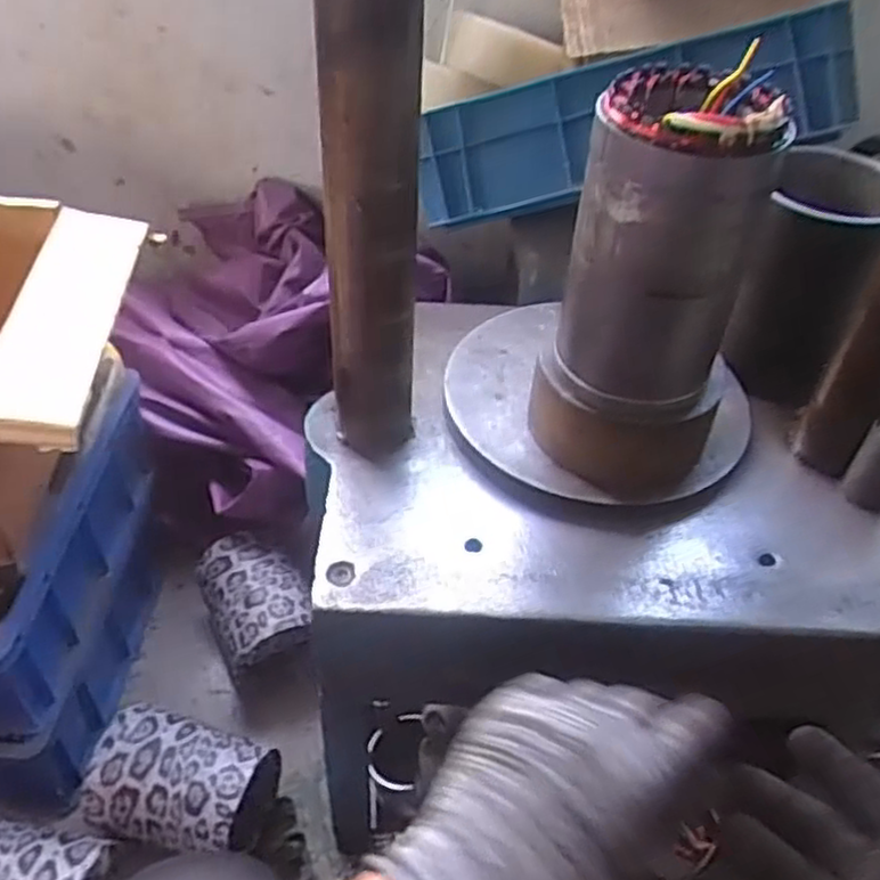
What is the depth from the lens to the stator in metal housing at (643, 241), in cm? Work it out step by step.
Edge pixels: (755, 40), (629, 496)
True span across the line of sight ≈ 34.9 cm
Span in the image = sqrt((755 - 629)^2 + (496 - 40)^2) = 473 px
Focal length ≈ 830 px
Depth = focal length * true span / span in the image = 830 * 34.9 / 473 = 61.2 cm
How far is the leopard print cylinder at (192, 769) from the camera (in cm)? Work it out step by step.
Edge pixels: (90, 758), (268, 814)
True span across the line of sight ≈ 19.5 cm
Span in the image = sqrt((268 - 90)^2 + (814 - 758)^2) = 187 px
Depth = focal length * true span / span in the image = 830 * 19.5 / 187 = 86.6 cm
